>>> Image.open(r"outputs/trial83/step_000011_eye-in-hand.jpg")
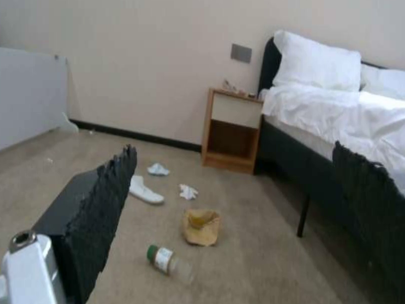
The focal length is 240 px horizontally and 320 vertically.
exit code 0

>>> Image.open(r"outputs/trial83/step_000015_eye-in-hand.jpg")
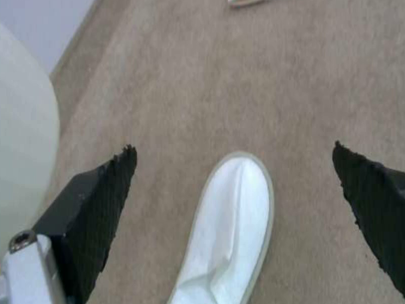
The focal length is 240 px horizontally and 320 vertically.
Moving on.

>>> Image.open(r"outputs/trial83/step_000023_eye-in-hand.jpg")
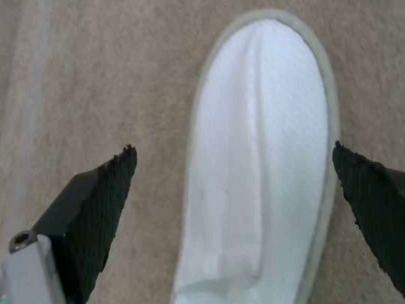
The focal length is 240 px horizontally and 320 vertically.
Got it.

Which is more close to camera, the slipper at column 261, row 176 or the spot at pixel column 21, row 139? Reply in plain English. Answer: Between the slipper at column 261, row 176 and the spot at pixel column 21, row 139, the one more in the foreground is the slipper at column 261, row 176.
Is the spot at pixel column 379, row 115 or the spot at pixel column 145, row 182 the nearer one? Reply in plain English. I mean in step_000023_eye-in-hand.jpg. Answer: Out of the spot at pixel column 379, row 115 and the spot at pixel column 145, row 182, closest to the camera is the spot at pixel column 379, row 115.
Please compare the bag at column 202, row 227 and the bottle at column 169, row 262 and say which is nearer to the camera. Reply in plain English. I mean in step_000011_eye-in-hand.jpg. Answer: Between the bag at column 202, row 227 and the bottle at column 169, row 262, the one that comes first in depth is the bottle.
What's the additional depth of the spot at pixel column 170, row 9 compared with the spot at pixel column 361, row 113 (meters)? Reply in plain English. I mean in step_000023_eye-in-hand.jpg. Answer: The depth gap between the spot at pixel column 361, row 113 and the farther spot at pixel column 170, row 9 is 0.10 m.
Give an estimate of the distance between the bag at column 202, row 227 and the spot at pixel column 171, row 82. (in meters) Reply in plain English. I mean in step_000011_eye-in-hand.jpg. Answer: As the crow flies, the bag at column 202, row 227 to the spot at pixel column 171, row 82 is 1.25 m.
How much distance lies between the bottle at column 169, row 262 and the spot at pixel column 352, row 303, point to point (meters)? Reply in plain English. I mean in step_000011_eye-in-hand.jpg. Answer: The distance from the bottle at column 169, row 262 to the spot at pixel column 352, row 303 is 0.67 m.
